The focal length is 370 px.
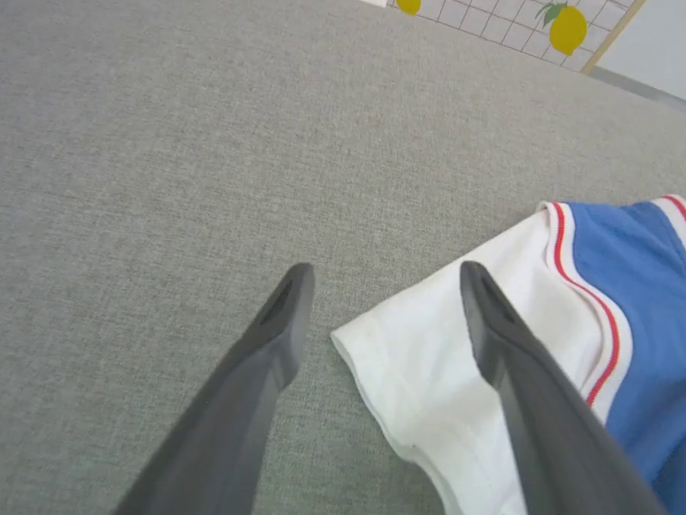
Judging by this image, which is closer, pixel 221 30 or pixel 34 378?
pixel 34 378

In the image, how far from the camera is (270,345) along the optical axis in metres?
0.080

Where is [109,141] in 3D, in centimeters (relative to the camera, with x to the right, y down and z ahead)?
(-11.2, -5.6, 18.3)

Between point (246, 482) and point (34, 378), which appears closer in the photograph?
point (246, 482)

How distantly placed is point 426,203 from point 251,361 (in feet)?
0.475

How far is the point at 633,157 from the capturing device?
0.842 feet

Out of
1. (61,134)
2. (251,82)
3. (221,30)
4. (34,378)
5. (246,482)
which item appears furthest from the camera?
(221,30)

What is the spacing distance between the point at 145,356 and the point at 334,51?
0.218 meters

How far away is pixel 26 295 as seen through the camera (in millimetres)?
147

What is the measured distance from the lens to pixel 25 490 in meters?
0.123

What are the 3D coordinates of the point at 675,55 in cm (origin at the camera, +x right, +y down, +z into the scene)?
(86.8, -52.7, 84.9)

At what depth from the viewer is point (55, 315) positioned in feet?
0.476

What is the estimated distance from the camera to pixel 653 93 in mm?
937

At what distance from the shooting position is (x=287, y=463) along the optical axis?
0.446 feet

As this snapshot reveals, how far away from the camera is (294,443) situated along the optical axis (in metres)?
0.139

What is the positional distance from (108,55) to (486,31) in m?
0.762

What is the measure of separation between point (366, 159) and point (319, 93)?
0.186ft

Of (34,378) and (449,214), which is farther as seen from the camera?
(449,214)

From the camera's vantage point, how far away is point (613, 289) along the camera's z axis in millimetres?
173

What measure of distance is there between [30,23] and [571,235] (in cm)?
33.1

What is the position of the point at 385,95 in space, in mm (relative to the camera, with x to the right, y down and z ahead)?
(28, -105, 233)

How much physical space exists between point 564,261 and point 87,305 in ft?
0.691

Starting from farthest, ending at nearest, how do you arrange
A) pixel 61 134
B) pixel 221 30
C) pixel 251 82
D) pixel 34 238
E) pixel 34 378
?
pixel 221 30 > pixel 251 82 > pixel 61 134 > pixel 34 238 > pixel 34 378
